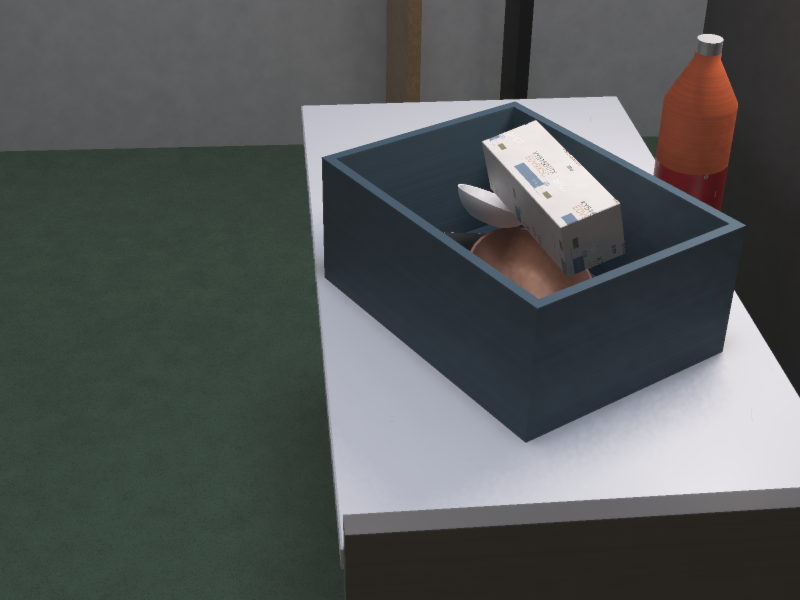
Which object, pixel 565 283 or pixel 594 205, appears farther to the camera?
pixel 565 283

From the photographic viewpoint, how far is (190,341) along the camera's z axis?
9.666 ft

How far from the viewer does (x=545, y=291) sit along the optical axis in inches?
60.98

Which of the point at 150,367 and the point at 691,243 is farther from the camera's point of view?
the point at 150,367

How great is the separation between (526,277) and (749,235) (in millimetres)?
513

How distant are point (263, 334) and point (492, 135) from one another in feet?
4.69

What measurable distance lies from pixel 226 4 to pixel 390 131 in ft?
5.83

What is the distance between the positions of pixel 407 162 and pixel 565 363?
0.40m

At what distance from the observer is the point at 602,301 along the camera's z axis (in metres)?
1.30

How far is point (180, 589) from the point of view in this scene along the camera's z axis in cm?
228.4

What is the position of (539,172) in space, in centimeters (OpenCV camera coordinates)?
(16.0, -14.6, 144.0)

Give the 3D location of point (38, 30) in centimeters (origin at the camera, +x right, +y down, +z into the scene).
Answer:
(-102.8, -76.6, 358.1)

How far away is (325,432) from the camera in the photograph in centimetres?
266.9

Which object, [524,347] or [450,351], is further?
[450,351]

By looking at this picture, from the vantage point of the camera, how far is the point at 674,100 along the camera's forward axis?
1496 mm

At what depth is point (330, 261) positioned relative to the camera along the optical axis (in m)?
1.58

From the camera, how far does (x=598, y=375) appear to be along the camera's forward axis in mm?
1353
